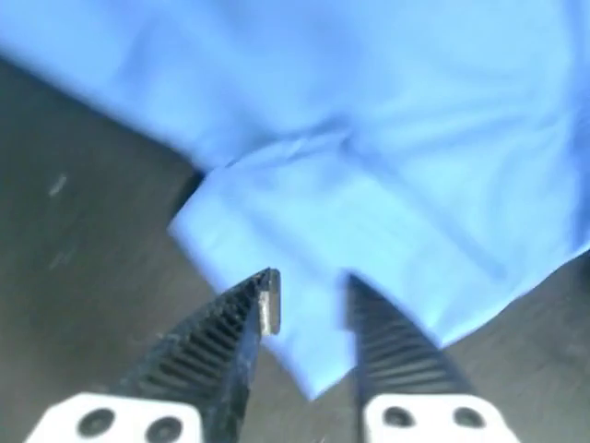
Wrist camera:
In this image, the depth of pixel x=135, y=175 is roughly 17.9 centimeters.
In the real scene, pixel x=313, y=337 and pixel x=135, y=175 are separated by 11.2 centimeters, point to point.
Taking depth into account, pixel x=359, y=134 and pixel x=412, y=260 are 6.4 centimeters apart.
The picture puts pixel x=179, y=312 at a depth of 20.0 centimeters.
From the lens, pixel x=148, y=311 is about 19.9 centimeters away.
Ranking pixel x=313, y=337 and pixel x=359, y=134 by depth, the farther comes out as pixel x=313, y=337.
As far as I can tell, pixel x=412, y=260 is 19.2 centimeters from the camera.
As far as I can tell, pixel x=140, y=129 is 17.3 centimeters from the camera.
